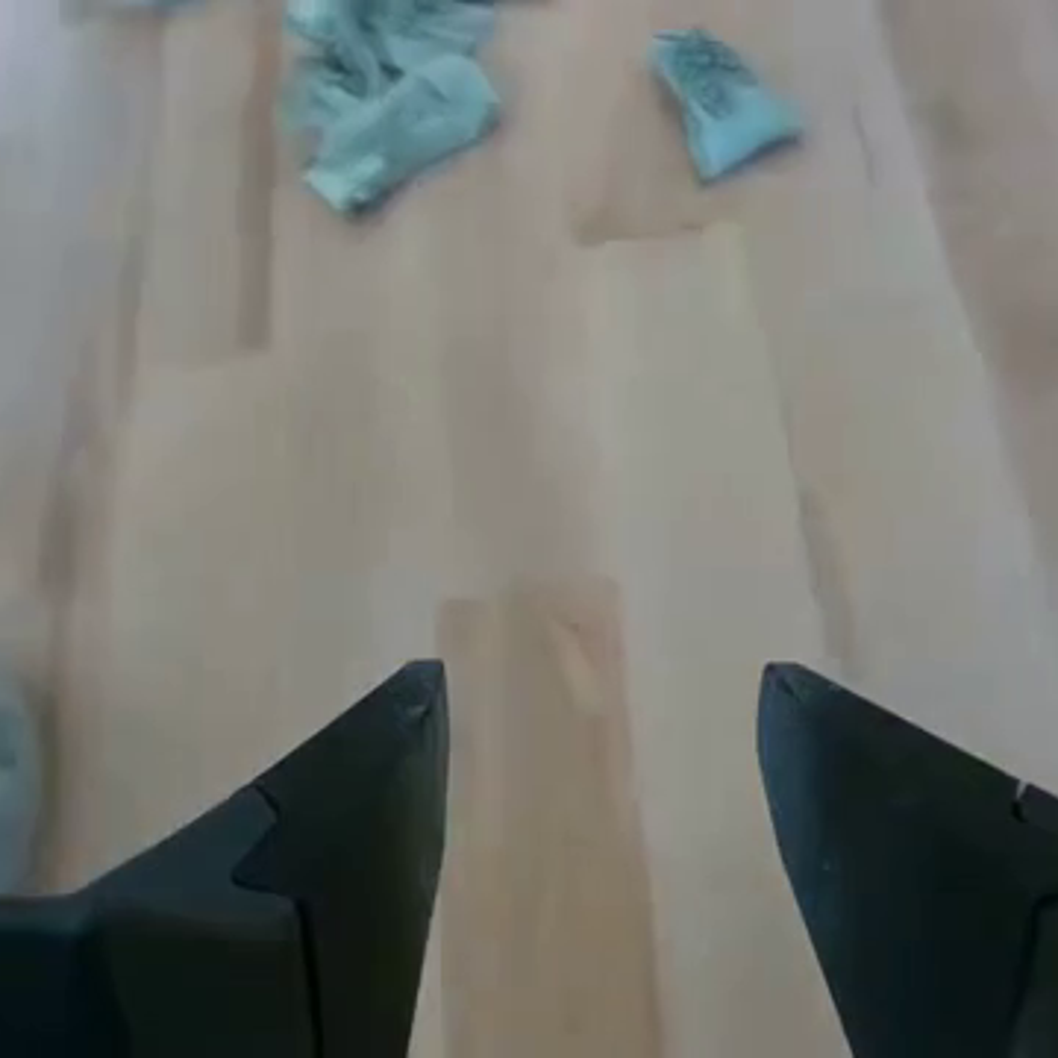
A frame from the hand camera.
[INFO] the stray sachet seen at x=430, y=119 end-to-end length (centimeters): 6.0
